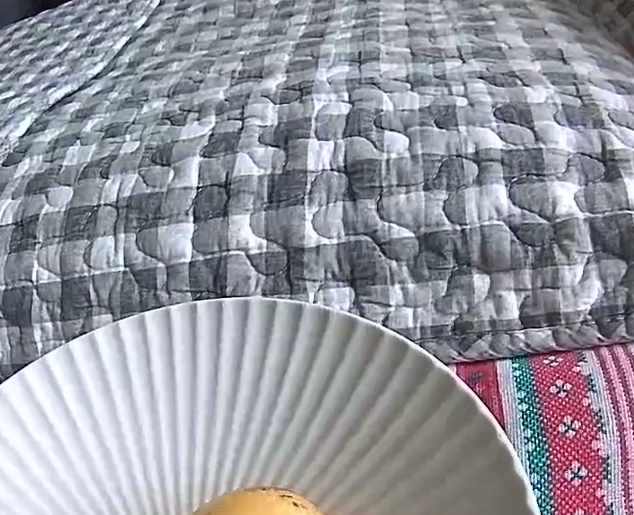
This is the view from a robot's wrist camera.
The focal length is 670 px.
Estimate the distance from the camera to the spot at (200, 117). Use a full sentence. The depth of the spot at (200, 117) is 304 millimeters.
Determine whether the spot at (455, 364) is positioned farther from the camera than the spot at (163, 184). nope
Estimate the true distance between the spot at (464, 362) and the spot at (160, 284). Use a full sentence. In the real scene, the spot at (464, 362) and the spot at (160, 284) are separated by 118 millimeters, point to point.
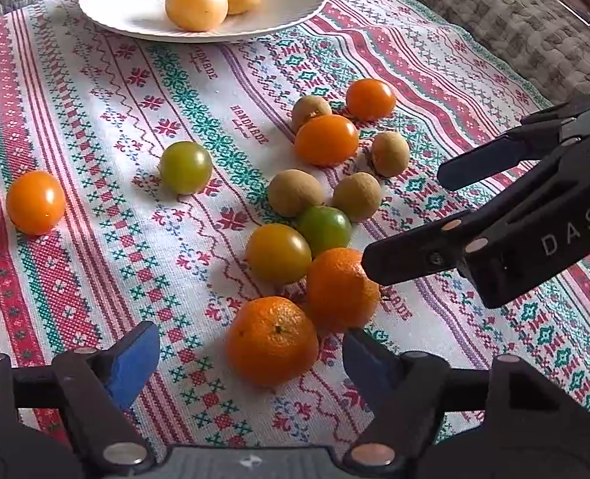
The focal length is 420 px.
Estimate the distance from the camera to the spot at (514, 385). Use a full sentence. The depth of the spot at (514, 385) is 84 millimeters.
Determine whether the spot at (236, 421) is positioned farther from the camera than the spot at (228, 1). nope
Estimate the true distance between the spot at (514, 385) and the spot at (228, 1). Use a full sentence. In the real scene, the spot at (514, 385) and the spot at (228, 1) are separated by 341 millimeters, point to point.
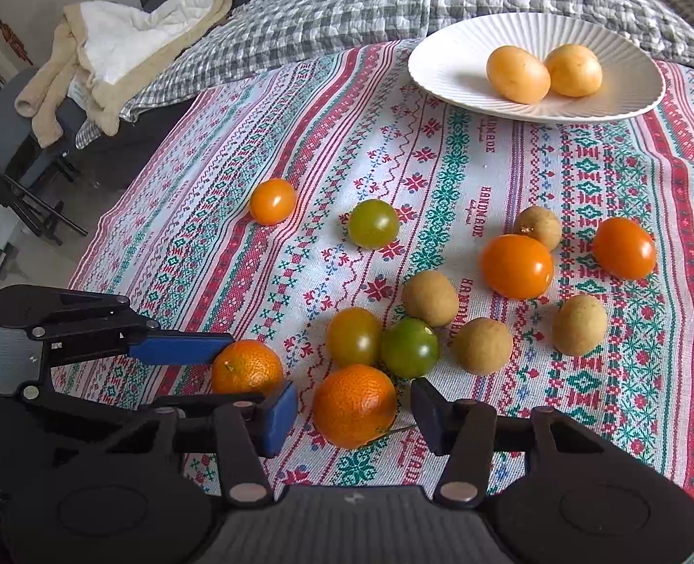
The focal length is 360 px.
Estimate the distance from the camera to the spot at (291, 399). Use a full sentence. The depth of the spot at (291, 399) is 126 millimeters.
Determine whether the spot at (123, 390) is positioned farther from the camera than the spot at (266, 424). yep
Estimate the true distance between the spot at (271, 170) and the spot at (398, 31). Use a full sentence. In the real scene, the spot at (271, 170) and the spot at (398, 31) are separated by 233 millimeters, point to point.
